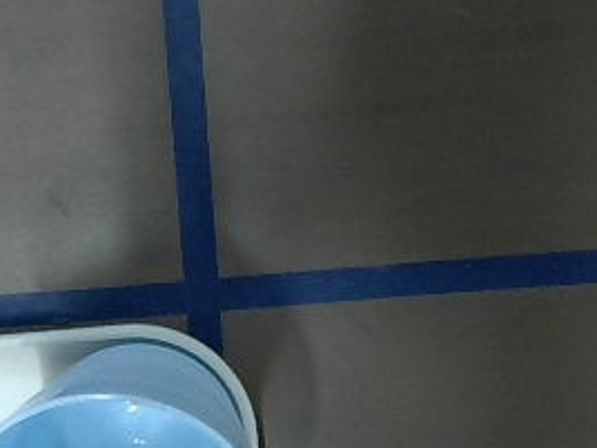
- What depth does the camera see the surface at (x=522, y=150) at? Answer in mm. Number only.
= 300
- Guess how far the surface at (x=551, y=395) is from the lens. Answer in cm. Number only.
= 31.1
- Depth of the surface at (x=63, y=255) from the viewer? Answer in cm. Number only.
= 29.7
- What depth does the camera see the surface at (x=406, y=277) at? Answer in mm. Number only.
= 304
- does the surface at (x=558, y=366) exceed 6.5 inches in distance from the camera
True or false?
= true
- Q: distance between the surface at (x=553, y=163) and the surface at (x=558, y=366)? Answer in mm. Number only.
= 60
